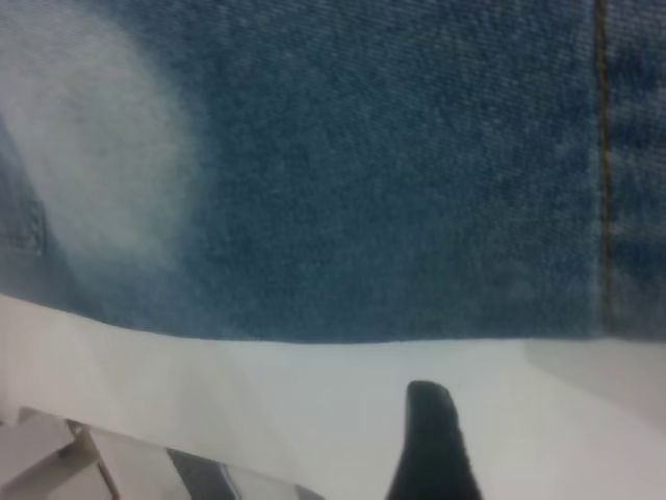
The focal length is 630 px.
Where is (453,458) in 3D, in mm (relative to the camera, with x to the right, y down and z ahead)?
(19, 30, 95)

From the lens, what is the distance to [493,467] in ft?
0.63

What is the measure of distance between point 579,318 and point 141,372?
23.0cm

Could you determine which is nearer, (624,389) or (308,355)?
(624,389)

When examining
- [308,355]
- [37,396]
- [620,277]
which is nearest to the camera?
[620,277]

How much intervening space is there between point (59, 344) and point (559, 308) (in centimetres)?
30.8

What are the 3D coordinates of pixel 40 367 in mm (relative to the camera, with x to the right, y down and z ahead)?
(-186, 72, 413)

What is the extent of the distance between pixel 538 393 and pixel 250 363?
0.12 m

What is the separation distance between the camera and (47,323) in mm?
375

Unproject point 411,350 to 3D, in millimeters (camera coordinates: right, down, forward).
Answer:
(25, 29, 191)

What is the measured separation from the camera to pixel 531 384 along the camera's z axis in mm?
168

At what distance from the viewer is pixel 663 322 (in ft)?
0.48

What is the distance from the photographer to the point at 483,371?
17.7 centimetres

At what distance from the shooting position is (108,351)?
33.5 cm

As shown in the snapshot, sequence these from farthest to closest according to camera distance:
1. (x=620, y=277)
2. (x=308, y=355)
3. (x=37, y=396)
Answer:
(x=37, y=396) → (x=308, y=355) → (x=620, y=277)

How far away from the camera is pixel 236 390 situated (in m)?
0.27

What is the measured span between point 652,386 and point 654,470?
24 millimetres

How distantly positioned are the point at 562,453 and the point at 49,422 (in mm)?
381

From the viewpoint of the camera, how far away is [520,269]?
156 mm

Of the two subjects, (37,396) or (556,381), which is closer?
(556,381)

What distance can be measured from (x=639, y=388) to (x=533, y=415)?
3.3 centimetres

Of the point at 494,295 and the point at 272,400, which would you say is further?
the point at 272,400

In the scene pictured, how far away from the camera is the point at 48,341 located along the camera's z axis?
1.265ft
